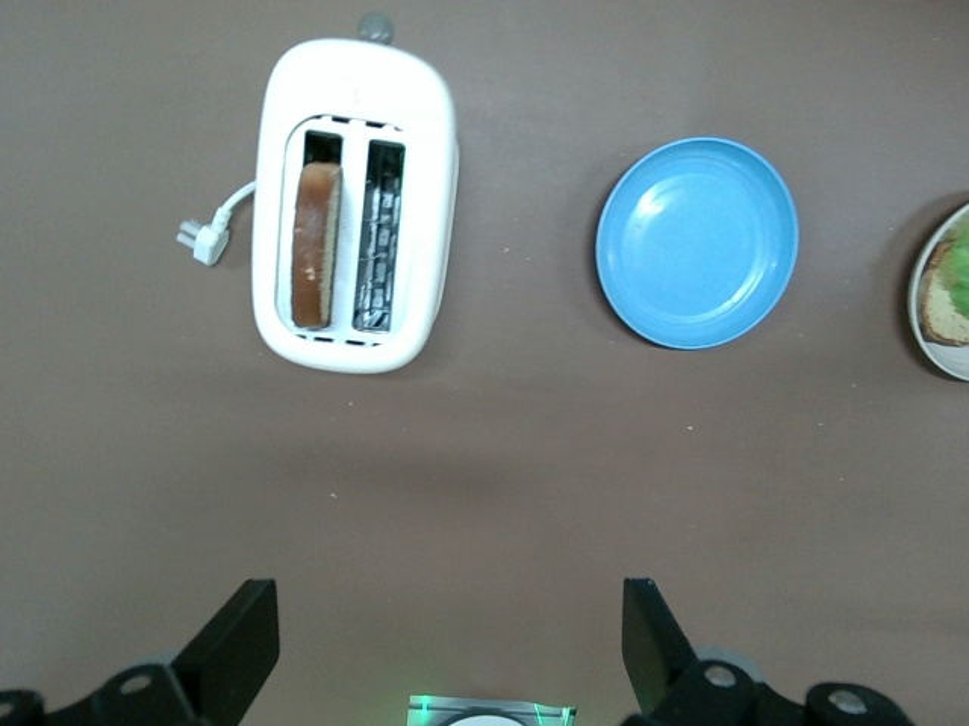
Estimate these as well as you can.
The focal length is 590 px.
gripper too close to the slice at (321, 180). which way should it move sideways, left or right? right
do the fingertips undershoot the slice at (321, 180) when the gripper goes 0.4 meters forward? no
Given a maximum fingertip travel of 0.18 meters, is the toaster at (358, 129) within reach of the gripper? no
